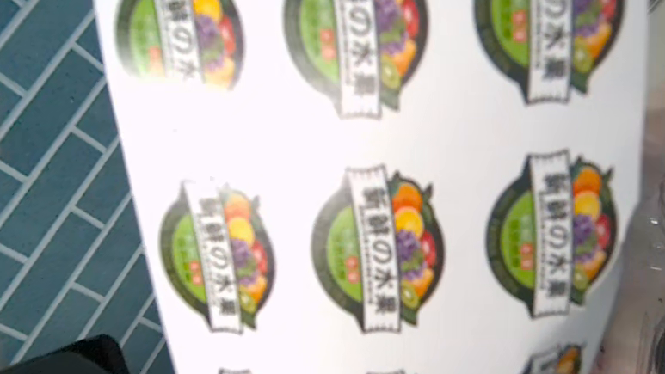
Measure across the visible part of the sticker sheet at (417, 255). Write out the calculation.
Real size ≈ 7.4 cm
Edges: (155, 298), (631, 221)
Size in the image = √((631 - 155)² + (298 - 221)²) = 482 px
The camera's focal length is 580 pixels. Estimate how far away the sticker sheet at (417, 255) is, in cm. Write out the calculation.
Distance = focal length · real size / size in the image = 580 · 7.4 / 482 = 8.9 cm
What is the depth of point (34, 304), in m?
0.577
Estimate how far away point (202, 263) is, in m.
0.089
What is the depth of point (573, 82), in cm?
7.9
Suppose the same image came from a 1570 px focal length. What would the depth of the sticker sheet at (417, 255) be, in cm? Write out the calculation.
Distance = focal length · real size / size in the image = 1570 · 7.4 / 482 = 24.1 cm
